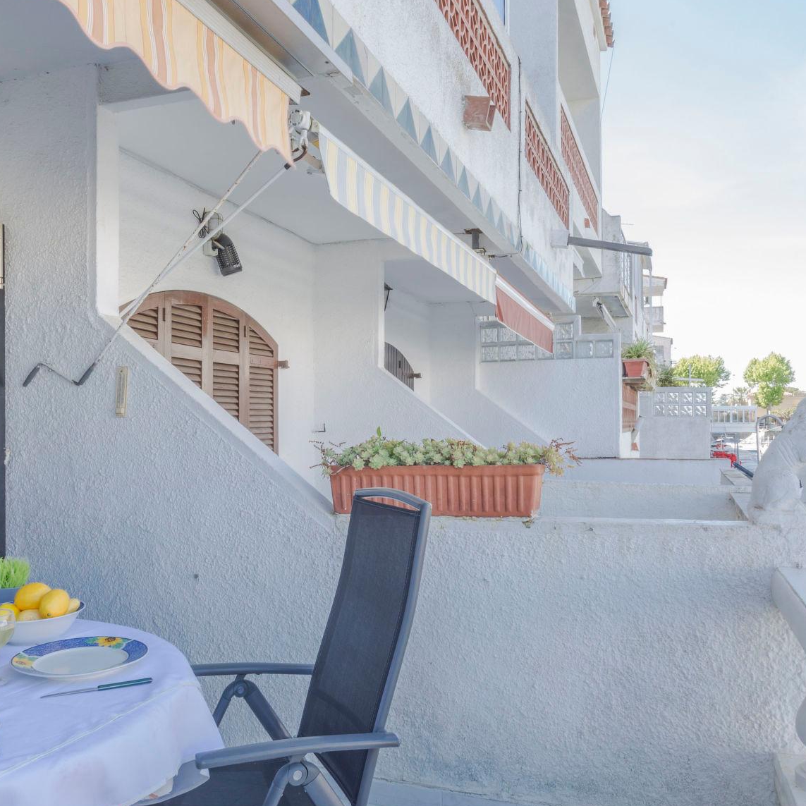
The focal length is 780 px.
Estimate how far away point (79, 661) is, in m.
1.974
